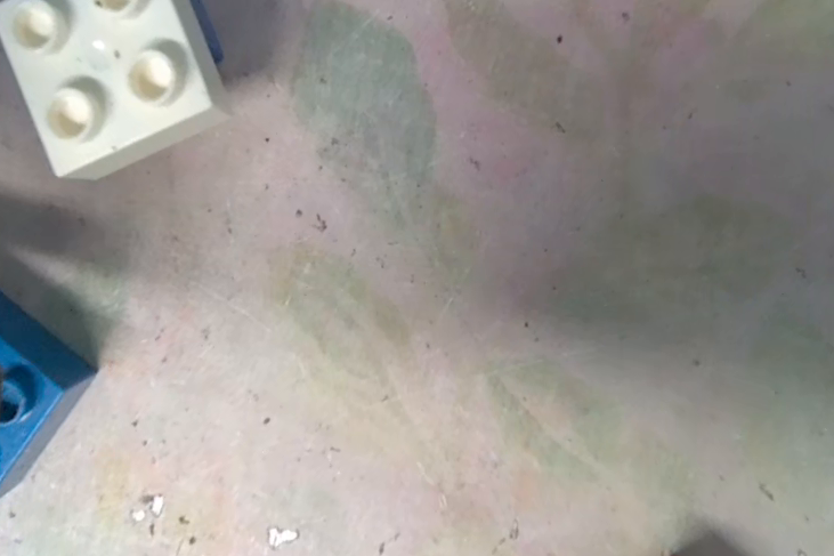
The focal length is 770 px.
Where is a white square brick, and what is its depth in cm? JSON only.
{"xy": [106, 45], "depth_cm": 14.3}
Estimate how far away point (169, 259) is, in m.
0.182
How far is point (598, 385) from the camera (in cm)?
18.2
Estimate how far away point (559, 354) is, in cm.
18.2
